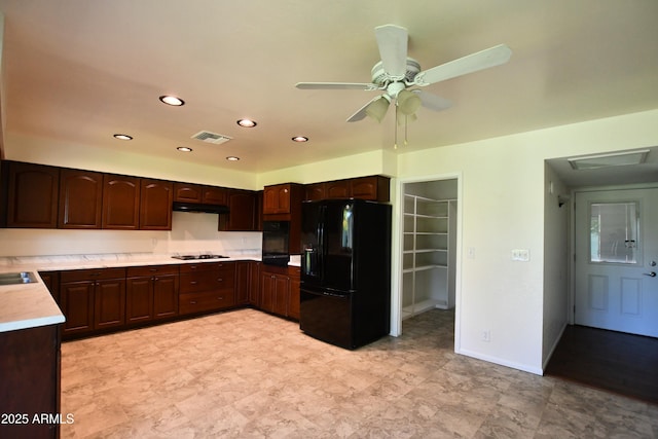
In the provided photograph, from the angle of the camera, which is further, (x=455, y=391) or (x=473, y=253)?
(x=473, y=253)

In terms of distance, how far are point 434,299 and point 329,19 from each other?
543cm

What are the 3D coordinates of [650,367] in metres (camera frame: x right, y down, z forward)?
(3.34, 1.54, 3.28)

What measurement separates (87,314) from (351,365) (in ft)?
10.5

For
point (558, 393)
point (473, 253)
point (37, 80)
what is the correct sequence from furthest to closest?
point (473, 253) > point (558, 393) > point (37, 80)

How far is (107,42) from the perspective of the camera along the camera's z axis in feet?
5.77

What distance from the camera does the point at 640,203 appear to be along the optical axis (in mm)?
4359

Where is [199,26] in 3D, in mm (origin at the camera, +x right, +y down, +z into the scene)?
(-652, -977, 1597)

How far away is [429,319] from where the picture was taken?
4.95 metres

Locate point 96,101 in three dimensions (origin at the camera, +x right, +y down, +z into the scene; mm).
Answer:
(-1918, -974, 2602)

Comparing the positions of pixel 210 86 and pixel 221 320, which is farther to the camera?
pixel 221 320

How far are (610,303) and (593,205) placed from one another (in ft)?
4.74

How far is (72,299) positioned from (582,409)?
16.9 ft

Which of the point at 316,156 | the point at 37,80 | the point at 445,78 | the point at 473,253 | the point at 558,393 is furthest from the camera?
the point at 316,156

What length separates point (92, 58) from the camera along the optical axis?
1936 millimetres

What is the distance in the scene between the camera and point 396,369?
3.15 m

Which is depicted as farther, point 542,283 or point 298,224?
point 298,224

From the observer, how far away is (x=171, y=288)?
446 cm

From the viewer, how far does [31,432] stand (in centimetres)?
152

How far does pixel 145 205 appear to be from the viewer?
449cm

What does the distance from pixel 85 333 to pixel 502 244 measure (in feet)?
16.1

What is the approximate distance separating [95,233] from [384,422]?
4.33m

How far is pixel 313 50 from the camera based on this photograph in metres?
1.78
